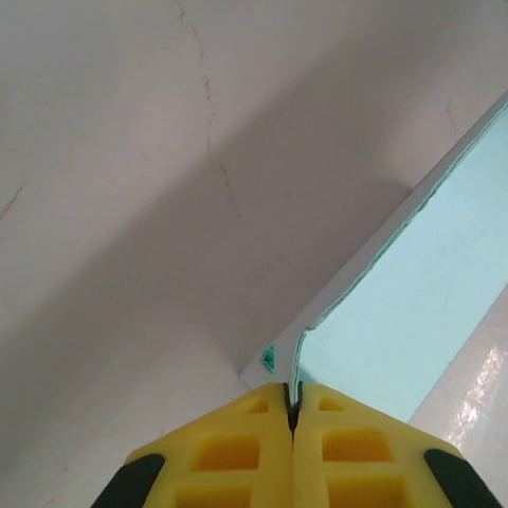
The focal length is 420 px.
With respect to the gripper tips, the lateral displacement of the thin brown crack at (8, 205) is 149 millimetres to the left.
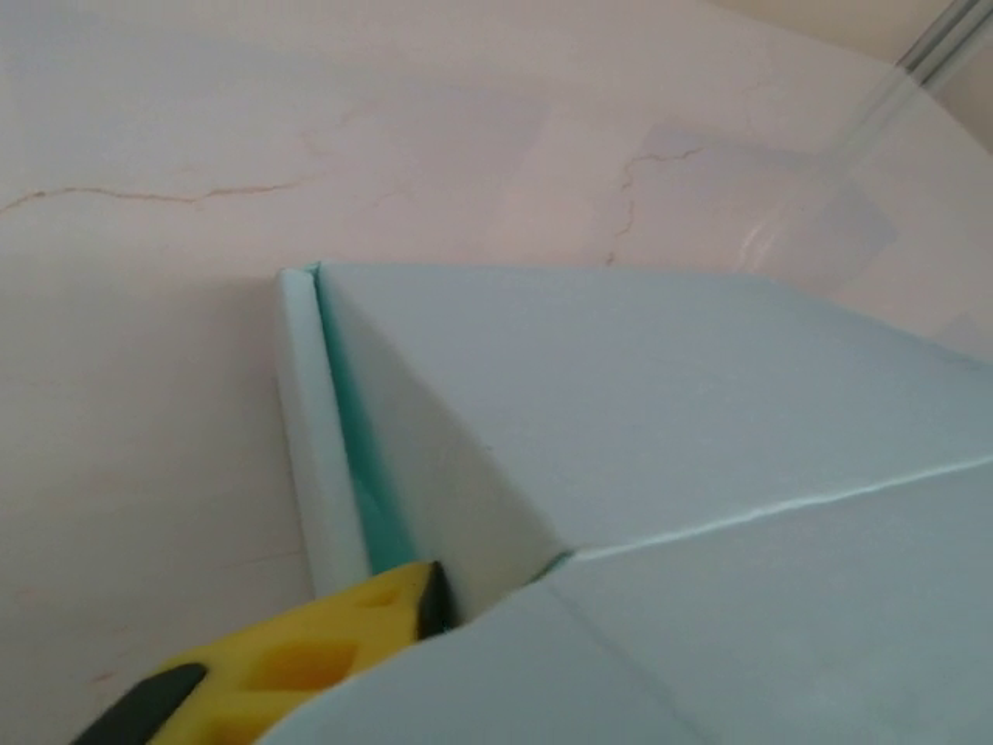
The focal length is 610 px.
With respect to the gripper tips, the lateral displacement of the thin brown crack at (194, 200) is 94 millimetres to the left.
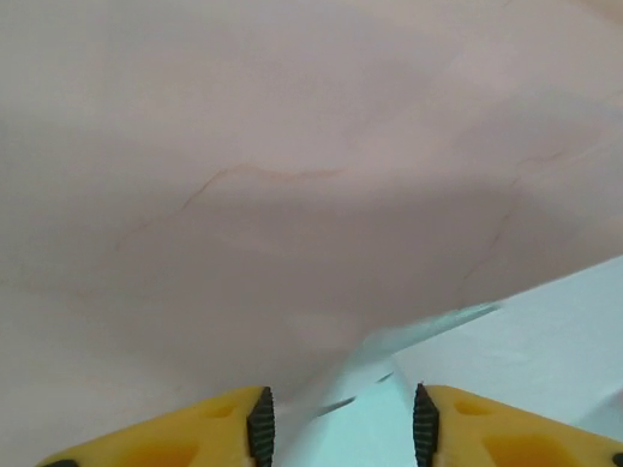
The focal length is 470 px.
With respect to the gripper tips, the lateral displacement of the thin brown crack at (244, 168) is 50 millimetres to the left.
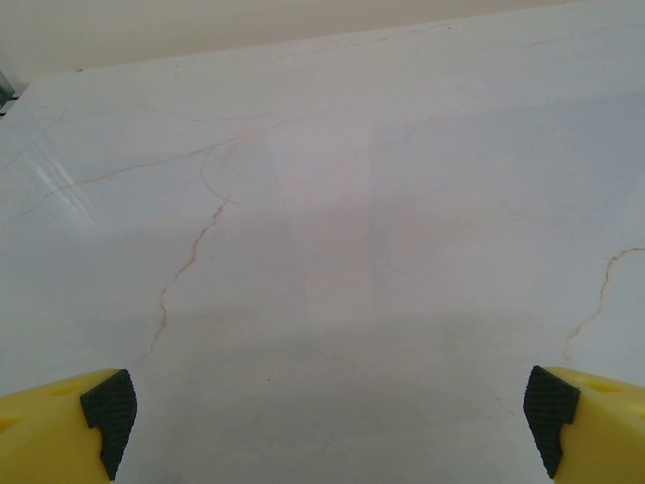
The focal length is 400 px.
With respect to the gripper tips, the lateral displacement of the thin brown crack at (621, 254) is 142 millimetres to the right.
